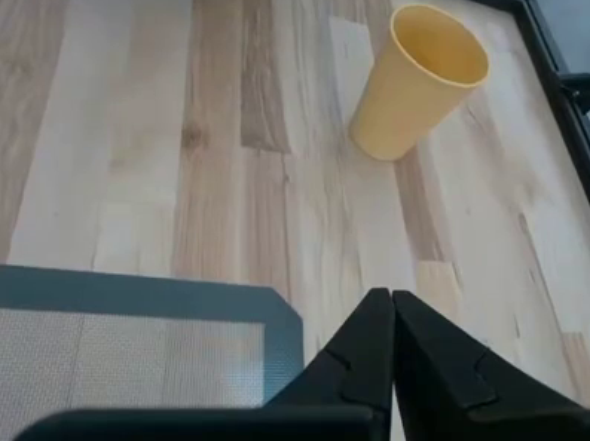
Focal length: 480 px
### Would a 10 cm slot accommodate the cup widthwise?
Yes

### Please tell me how long the cup is. In centimeters, please. Roughly is fine.
At full length, the cup measures close to 12 cm.

